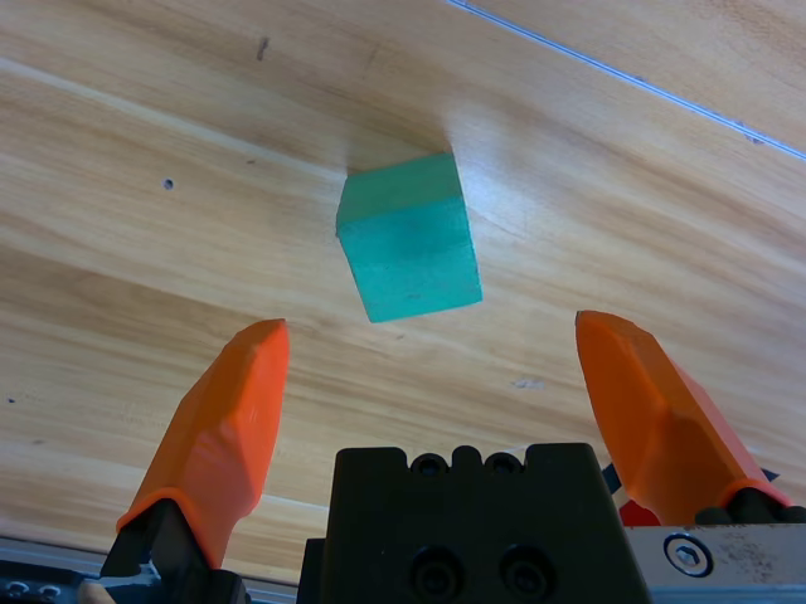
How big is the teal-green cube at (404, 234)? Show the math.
Actual size ≈ 5.3 cm
Opposite edges: (389, 168), (422, 313)
Size in pixels = sqrt((422 - 389)^2 + (313 - 168)^2) = 149 px
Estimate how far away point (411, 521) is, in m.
0.068
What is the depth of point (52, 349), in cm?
23.7
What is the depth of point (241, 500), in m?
0.102
